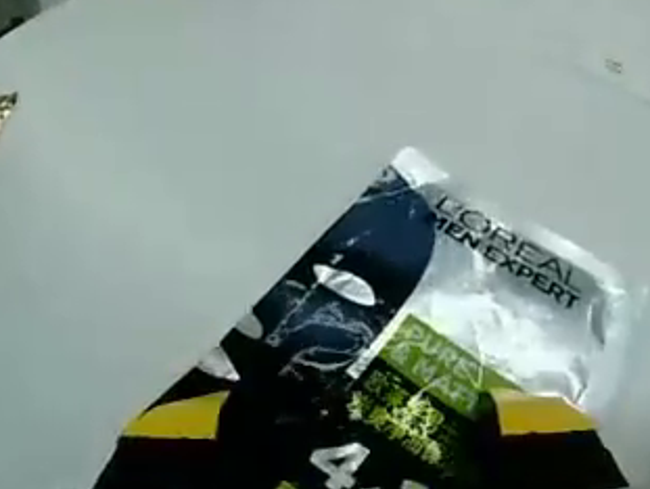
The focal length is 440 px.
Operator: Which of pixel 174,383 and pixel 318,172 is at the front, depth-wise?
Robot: The nearer one is pixel 174,383.
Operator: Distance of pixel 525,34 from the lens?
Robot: About 25.9 cm.
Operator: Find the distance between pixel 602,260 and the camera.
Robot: The camera is 15.2 cm from pixel 602,260.
